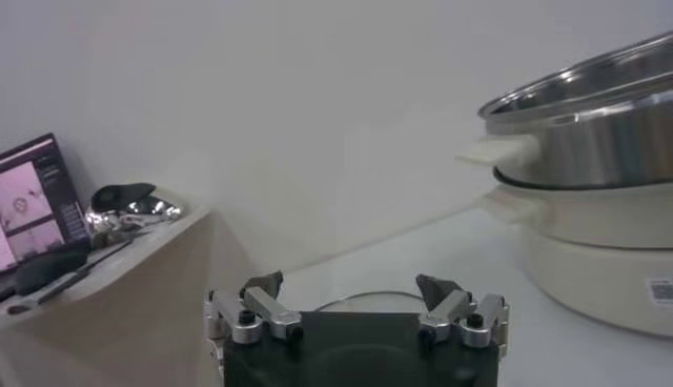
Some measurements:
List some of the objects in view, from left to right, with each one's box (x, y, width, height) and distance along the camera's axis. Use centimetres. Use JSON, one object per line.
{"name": "laptop", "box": [0, 134, 89, 159], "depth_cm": 76.1}
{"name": "shiny silver object", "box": [85, 188, 100, 48], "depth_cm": 70.4}
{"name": "white electric cooker", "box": [460, 33, 213, 304], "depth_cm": 26.1}
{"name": "shiny silver object", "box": [478, 33, 195, 156], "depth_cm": 24.2}

